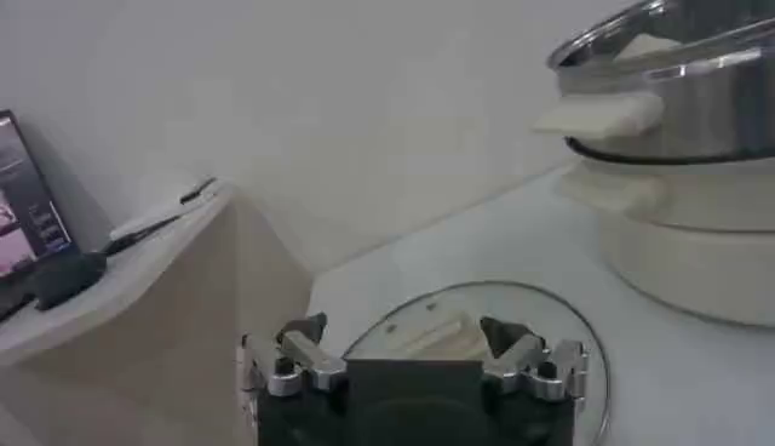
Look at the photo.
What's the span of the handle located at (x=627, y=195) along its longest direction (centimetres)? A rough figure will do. 8 cm
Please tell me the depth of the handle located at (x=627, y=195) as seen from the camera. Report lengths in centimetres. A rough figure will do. 29 cm
